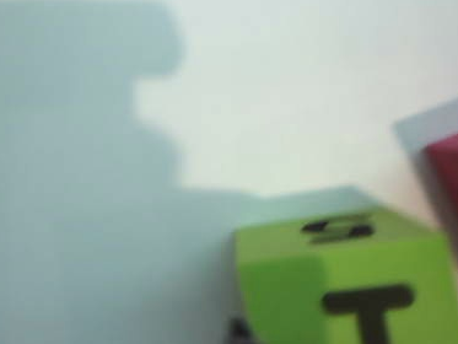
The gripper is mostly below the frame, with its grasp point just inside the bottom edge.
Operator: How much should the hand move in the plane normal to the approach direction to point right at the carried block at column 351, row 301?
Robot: Right by 0.056 metres, down by 0.023 metres
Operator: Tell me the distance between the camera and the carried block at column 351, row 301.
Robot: ~0.132 metres
